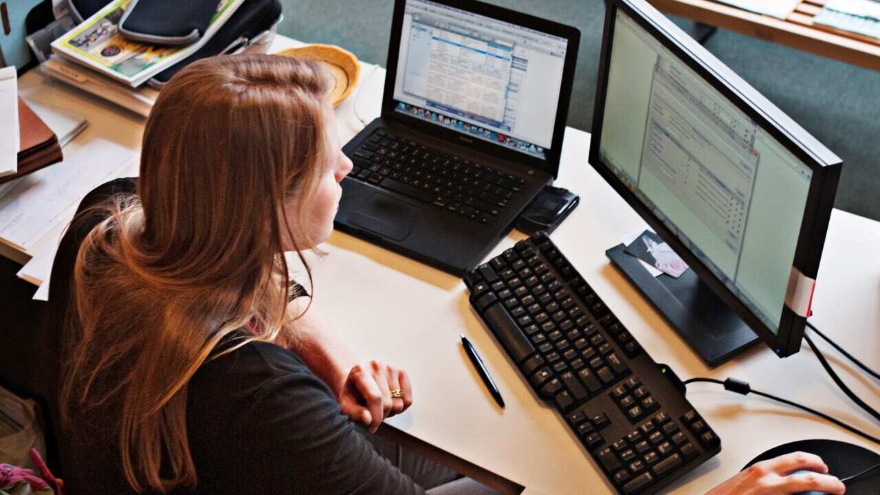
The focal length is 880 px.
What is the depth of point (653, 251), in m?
1.365
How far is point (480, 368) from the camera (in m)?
1.219
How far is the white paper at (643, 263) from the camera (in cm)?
139.0
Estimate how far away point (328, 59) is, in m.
1.747
